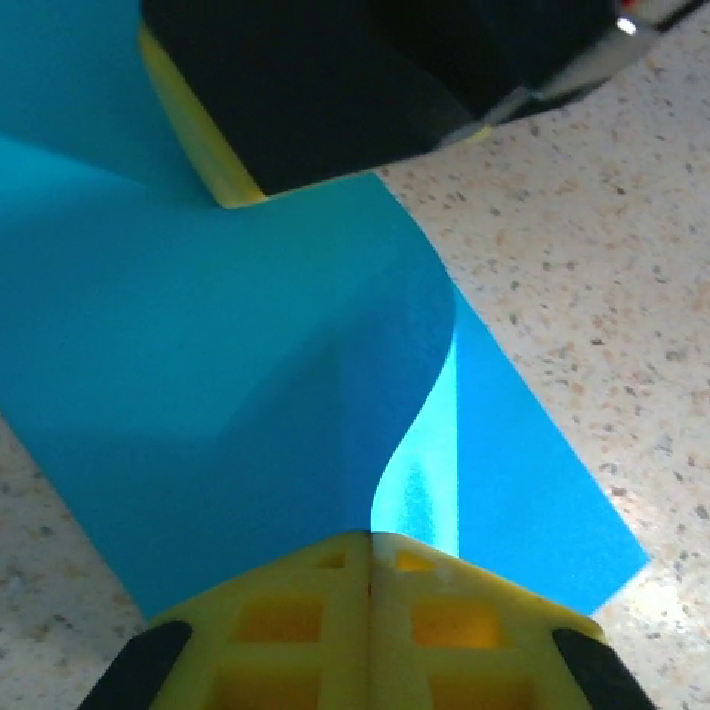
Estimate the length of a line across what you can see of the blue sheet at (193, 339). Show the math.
Real size ≈ 9.7 cm
Opposite edges: (34, 456), (390, 197)
Size in the image = √((390 − 34)² + (456 − 197)²) = 440 px
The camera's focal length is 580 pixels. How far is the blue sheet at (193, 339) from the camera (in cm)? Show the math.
Depth = focal length × real size / size in the image = 580 × 9.7 / 440 = 12.8 cm
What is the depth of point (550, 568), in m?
0.131
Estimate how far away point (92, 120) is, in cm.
12.8
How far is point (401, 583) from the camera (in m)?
0.073
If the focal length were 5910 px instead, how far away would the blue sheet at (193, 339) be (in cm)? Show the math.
Depth = focal length × real size / size in the image = 5910 × 9.7 / 440 = 130.3 cm
